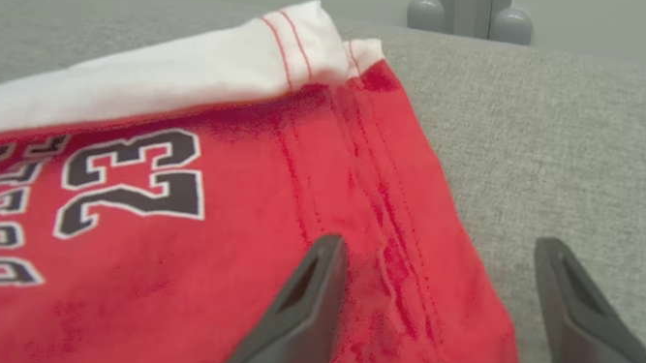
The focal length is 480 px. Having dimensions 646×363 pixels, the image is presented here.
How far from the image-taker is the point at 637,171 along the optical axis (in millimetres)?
134

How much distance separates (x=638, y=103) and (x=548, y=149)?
0.049m

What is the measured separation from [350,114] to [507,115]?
0.056 metres

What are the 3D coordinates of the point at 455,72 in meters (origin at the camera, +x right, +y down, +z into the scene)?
(0.053, -0.044, 0.187)

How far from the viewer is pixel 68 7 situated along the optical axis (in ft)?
0.867

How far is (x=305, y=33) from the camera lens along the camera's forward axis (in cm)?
15.6

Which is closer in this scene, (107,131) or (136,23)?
(107,131)

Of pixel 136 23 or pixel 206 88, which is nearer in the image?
pixel 206 88

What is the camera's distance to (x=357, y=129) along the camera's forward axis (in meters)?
0.157

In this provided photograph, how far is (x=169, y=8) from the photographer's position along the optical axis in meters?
0.254

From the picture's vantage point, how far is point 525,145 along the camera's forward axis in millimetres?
149

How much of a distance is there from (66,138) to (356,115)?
84 millimetres

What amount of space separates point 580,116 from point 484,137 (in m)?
0.038

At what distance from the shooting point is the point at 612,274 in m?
0.108

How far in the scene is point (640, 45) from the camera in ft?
1.346

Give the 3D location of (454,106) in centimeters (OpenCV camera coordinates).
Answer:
(4.8, -2.7, 17.0)
